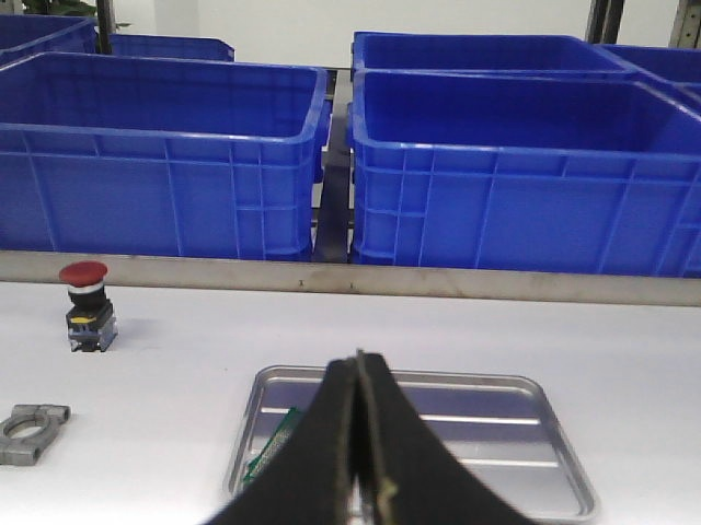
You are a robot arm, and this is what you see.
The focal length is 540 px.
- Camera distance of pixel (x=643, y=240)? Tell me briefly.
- About 0.582 metres from the camera.
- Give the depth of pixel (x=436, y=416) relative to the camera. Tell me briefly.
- Pixel (x=436, y=416) sits about 0.424 metres away.
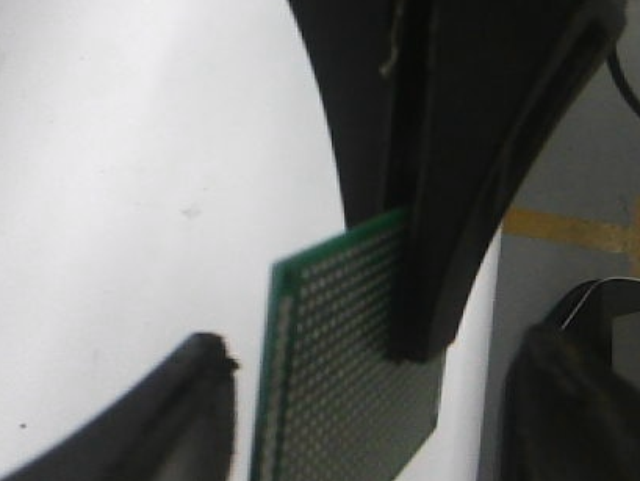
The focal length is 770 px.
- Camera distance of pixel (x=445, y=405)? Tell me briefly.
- About 0.252 metres from the camera.
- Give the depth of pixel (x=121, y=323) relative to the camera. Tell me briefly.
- Pixel (x=121, y=323) sits about 0.271 metres away.
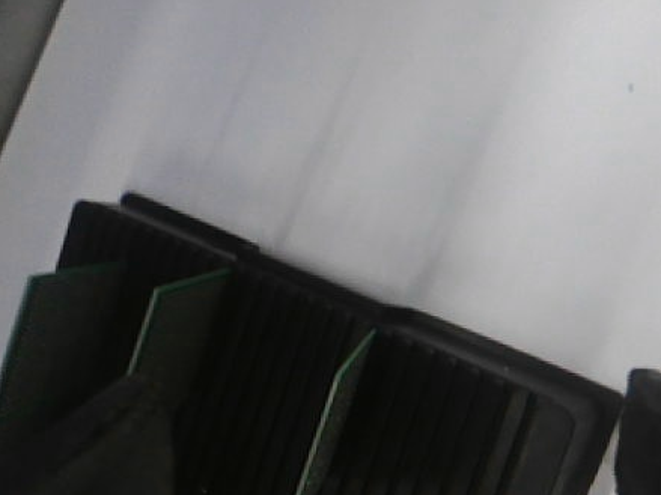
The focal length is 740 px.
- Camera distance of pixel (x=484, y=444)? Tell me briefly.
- About 0.251 metres from the camera.
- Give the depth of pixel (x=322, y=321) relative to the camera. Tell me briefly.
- Pixel (x=322, y=321) sits about 0.292 metres away.
